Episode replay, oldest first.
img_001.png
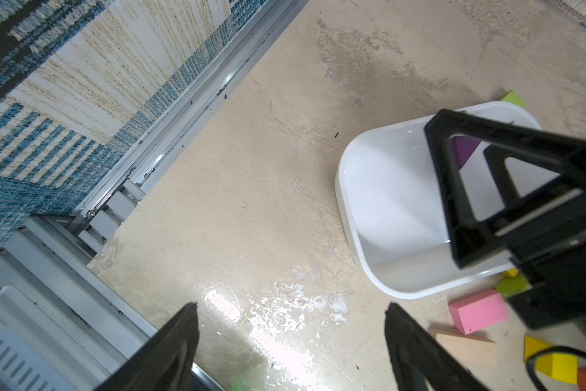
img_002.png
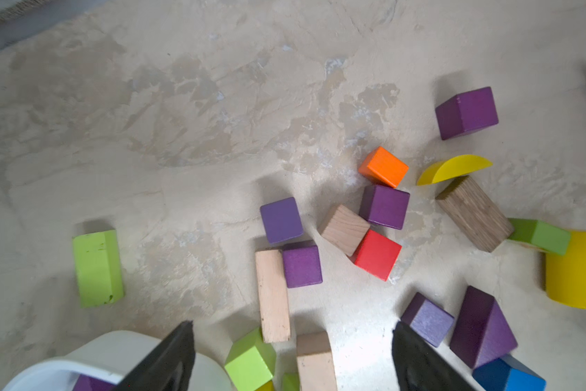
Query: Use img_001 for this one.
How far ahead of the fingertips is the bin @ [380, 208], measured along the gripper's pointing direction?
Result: 18.0 cm
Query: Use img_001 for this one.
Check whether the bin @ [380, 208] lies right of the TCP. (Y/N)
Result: Y
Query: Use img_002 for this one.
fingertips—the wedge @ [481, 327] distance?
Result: 18.2 cm
